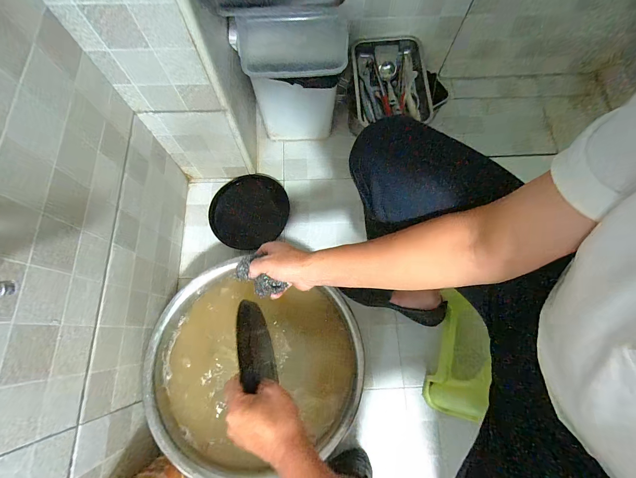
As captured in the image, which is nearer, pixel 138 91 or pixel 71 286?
pixel 71 286

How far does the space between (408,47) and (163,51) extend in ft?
2.35

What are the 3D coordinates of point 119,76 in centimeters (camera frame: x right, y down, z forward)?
(-37.3, -30.4, 55.7)

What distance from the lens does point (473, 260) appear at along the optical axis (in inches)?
14.38

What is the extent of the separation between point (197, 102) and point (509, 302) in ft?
2.27

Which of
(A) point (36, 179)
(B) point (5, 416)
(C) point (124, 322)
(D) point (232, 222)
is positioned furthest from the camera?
(D) point (232, 222)

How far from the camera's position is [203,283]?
2.232 feet

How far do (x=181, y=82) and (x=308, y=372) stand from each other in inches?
25.88

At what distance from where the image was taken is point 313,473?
1.025 feet

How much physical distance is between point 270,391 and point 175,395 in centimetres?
38.0

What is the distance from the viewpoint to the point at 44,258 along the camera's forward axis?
419 mm

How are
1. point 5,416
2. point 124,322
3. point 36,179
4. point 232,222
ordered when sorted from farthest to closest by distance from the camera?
point 232,222
point 124,322
point 36,179
point 5,416

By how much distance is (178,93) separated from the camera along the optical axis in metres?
0.61

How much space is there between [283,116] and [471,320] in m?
0.77

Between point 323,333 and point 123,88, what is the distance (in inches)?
25.79

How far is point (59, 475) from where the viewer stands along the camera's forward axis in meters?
0.43

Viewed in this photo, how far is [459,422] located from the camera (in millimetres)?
686

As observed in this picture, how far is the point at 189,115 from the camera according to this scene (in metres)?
0.67

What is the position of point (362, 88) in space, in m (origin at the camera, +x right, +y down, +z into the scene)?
(0.133, -0.452, 0.894)

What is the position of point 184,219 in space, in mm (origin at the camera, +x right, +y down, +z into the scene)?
(-408, -60, 909)

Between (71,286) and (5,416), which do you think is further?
(71,286)

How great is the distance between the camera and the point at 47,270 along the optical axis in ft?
1.39
